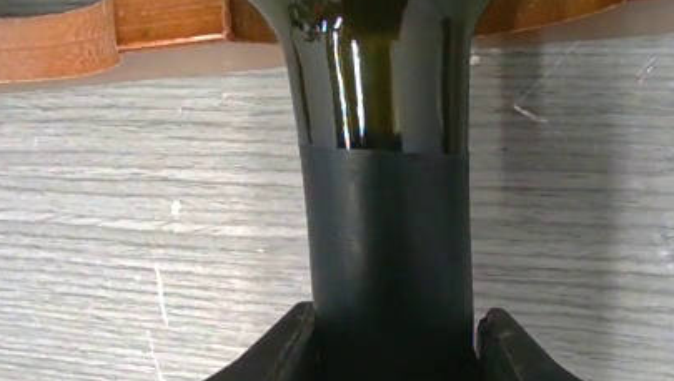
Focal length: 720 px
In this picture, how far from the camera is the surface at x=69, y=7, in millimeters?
199

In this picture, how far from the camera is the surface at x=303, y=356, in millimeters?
114

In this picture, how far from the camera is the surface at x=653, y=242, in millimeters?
153

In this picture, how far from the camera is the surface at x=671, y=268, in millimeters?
152

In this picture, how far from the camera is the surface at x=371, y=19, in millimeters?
106

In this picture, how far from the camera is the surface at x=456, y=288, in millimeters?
117

